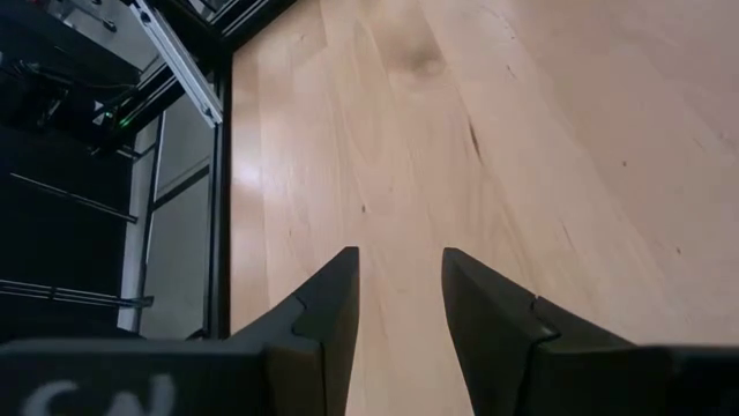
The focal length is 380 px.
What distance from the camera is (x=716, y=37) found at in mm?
186

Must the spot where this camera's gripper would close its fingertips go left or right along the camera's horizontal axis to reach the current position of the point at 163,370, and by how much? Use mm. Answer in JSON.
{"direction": "left", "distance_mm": 29}

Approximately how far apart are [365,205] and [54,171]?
2.445 metres

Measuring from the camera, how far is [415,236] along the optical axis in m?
0.241

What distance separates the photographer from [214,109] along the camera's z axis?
0.423 m

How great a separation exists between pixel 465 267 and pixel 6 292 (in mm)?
2209

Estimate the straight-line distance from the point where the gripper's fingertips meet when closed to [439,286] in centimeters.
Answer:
11.8

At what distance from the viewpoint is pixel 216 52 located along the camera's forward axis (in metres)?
0.468

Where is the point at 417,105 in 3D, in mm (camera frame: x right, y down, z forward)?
(36, -77, 278)

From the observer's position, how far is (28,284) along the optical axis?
166.4cm

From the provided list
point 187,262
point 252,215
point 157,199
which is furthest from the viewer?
point 157,199

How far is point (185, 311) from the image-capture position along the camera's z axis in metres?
1.694

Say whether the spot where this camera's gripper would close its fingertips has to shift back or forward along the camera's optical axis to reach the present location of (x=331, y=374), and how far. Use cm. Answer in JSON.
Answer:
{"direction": "back", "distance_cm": 4.9}

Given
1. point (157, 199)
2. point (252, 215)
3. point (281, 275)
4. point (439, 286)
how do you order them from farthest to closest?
point (157, 199) > point (252, 215) > point (281, 275) > point (439, 286)

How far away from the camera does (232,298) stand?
12.58 inches

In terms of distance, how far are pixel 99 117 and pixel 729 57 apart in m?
0.678

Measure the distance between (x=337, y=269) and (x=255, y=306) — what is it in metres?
0.238

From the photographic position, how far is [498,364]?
0.072 meters

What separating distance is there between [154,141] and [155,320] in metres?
1.323

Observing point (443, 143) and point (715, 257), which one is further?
point (443, 143)

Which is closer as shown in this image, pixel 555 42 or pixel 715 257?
pixel 715 257

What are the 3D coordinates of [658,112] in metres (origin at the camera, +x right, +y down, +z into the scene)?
(0.148, -0.049, 0.188)

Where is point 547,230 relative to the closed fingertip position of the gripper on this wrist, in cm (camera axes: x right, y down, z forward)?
(8.4, -0.7, 8.8)

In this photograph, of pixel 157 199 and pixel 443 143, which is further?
pixel 157 199

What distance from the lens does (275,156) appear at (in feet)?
1.162

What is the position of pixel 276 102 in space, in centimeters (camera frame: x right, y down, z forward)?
(-9.7, -11.1, 38.7)

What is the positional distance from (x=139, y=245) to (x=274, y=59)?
2100mm
